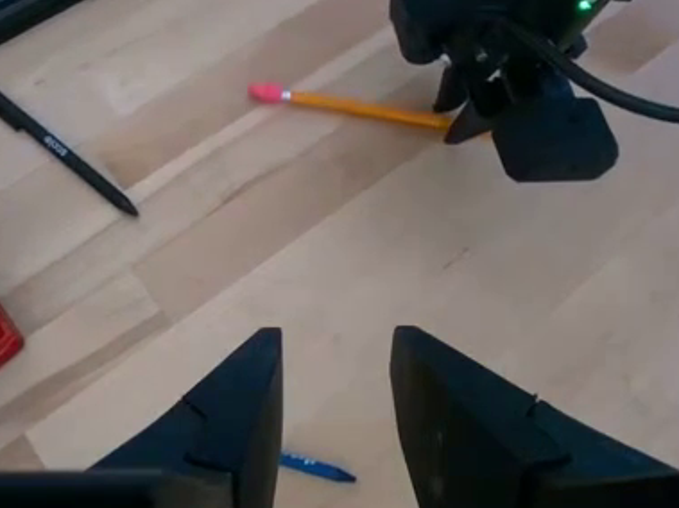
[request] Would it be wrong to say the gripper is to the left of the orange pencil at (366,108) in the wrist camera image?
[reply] no
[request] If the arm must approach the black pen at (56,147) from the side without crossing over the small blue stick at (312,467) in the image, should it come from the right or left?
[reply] left
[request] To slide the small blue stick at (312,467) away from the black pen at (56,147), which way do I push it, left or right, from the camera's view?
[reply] right
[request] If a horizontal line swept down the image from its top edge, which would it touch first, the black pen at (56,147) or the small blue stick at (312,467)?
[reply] the black pen
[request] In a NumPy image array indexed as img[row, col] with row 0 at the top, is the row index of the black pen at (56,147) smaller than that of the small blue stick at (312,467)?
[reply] yes
